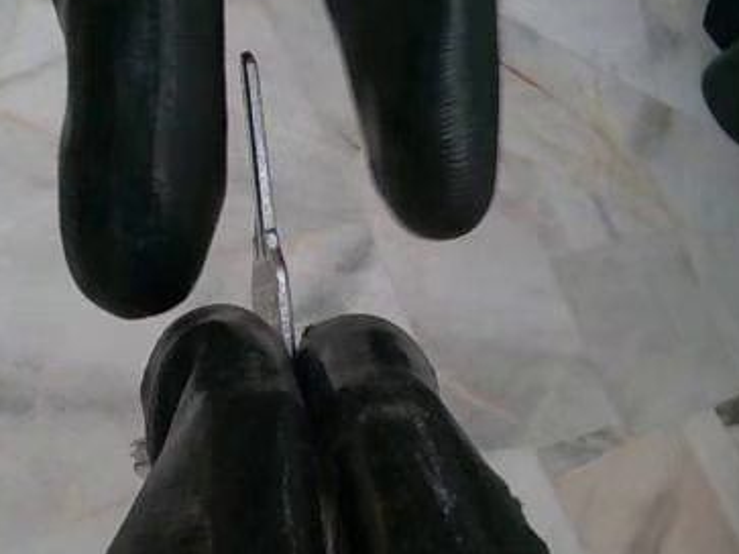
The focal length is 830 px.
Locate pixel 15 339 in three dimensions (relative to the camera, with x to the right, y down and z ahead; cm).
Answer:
(-38.5, 6.8, 85.1)

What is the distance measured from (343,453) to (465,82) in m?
0.05

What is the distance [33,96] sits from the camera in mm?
977

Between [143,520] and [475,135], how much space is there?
2.54 inches

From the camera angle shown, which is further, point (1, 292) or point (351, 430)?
point (1, 292)

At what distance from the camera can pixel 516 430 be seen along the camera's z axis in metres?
1.18

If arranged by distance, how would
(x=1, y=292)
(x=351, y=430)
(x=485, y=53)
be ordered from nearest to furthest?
(x=351, y=430) < (x=485, y=53) < (x=1, y=292)

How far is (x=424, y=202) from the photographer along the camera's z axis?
106 millimetres

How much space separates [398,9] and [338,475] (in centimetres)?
6.2

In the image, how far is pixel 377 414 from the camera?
72 mm

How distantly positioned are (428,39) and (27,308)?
33.96 inches

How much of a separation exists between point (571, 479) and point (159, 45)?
119.5 cm

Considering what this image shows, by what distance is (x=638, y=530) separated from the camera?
48.38 inches

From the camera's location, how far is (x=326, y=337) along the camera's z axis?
9.4cm

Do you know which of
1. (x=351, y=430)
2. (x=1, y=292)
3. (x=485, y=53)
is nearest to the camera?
(x=351, y=430)

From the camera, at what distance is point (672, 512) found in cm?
128.3

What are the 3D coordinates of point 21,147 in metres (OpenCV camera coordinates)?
(-0.414, -0.154, 0.943)

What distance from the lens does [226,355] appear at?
0.259 feet

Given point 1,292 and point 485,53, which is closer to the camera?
point 485,53

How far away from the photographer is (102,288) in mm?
92

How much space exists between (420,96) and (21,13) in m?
1.06

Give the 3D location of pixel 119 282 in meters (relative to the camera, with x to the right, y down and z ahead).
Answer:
(-0.029, 0.001, 0.092)
